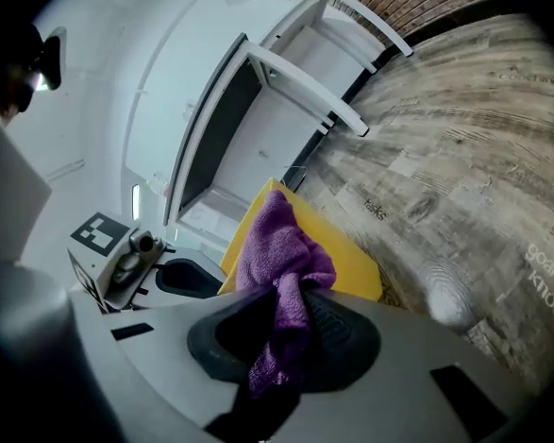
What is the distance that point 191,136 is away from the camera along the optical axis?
1.956ft

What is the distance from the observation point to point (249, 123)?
1.151 meters

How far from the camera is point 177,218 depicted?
90.8 centimetres

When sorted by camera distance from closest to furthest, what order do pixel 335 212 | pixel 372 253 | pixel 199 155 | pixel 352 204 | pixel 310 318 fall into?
pixel 310 318 → pixel 372 253 → pixel 352 204 → pixel 335 212 → pixel 199 155

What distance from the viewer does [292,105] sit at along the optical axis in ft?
3.435

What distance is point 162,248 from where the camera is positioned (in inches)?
6.18

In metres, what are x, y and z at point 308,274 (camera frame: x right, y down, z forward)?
(0.024, 0.041, 0.106)

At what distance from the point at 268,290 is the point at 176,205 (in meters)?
0.975

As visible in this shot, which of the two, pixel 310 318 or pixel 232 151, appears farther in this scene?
pixel 232 151

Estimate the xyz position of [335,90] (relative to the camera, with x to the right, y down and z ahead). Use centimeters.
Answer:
(52.0, -120.7, 94.9)

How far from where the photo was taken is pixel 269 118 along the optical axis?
1.131 m

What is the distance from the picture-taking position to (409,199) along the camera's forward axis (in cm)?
25.8

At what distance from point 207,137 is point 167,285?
2.897 ft

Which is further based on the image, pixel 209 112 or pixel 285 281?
pixel 209 112

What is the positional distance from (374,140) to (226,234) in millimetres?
1464

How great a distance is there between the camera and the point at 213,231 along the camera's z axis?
1463mm

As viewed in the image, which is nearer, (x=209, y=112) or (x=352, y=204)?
(x=352, y=204)

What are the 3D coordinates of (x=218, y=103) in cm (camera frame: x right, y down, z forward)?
(-31.7, -61.1, 58.8)

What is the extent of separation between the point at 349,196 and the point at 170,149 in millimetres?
1807

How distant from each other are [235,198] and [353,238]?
4.570 feet

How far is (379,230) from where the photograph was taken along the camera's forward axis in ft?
1.012

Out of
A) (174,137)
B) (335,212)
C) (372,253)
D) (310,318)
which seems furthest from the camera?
(174,137)

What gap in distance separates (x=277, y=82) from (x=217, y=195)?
49.00 inches
